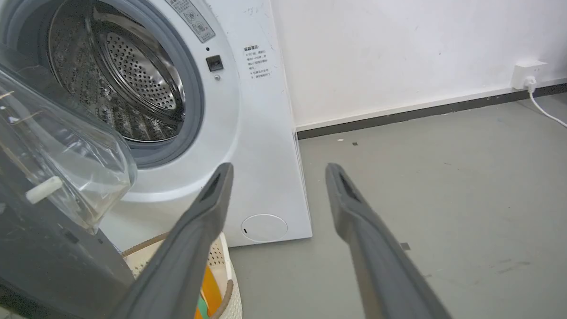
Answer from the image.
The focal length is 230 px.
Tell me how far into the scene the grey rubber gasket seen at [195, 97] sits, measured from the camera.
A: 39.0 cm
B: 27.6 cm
A
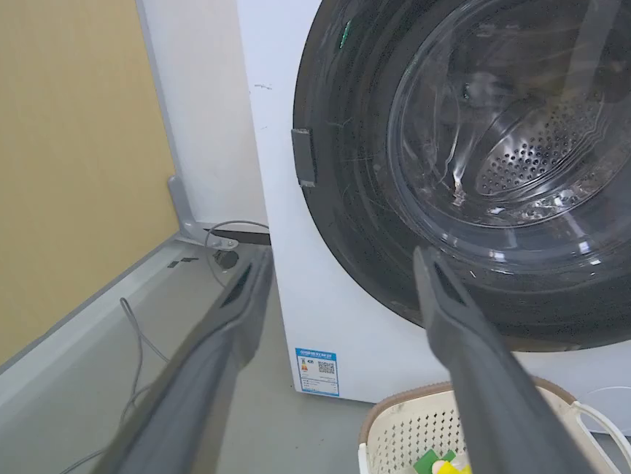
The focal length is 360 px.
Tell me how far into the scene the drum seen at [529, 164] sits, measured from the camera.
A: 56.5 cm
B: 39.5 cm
B
